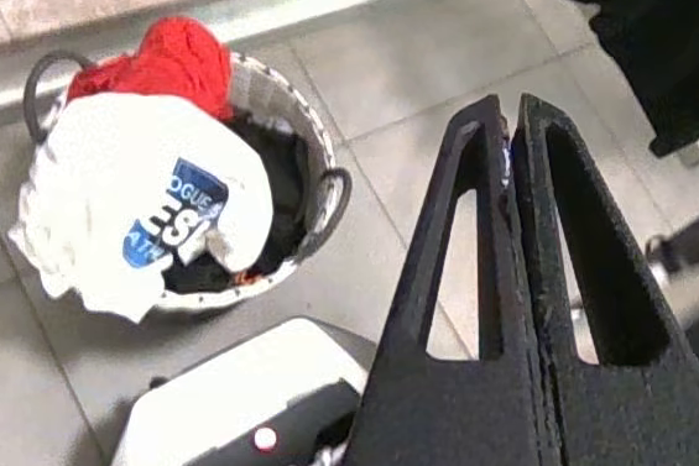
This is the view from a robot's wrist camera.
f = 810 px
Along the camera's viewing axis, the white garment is 91.2 centimeters out.
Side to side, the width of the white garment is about 28.0 centimeters.
